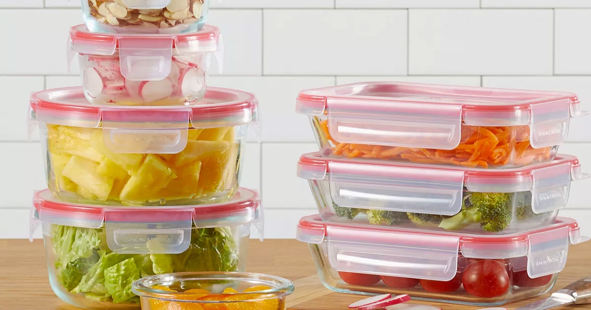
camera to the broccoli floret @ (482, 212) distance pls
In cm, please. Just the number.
100.5
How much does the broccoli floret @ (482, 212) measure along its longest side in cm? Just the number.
5.6
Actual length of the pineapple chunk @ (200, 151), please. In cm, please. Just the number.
4.3
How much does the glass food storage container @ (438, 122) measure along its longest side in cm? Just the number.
22.1
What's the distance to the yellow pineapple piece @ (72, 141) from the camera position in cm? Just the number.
101.9
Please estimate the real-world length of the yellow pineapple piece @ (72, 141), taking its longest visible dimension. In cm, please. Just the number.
4.6
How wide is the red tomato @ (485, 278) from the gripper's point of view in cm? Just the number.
3.5
